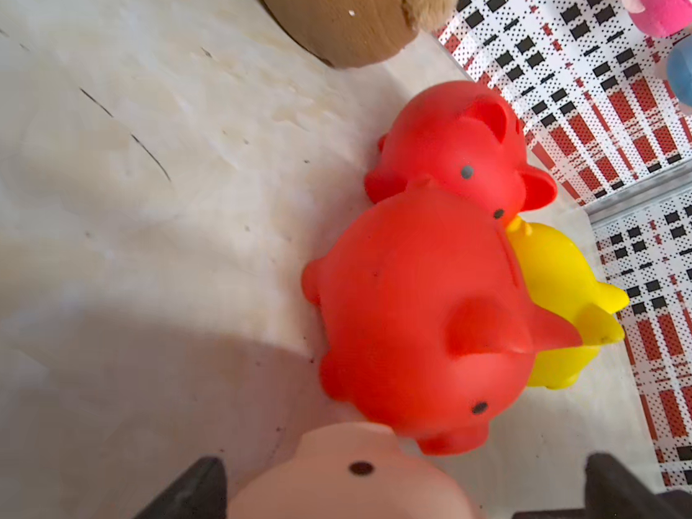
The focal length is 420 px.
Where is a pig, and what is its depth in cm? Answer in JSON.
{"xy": [440, 331], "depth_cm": 16.9}
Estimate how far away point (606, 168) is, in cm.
81.0
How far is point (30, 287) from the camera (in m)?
0.142
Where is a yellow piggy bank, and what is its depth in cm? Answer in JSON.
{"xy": [560, 279], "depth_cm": 29.8}
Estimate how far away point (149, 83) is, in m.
0.203
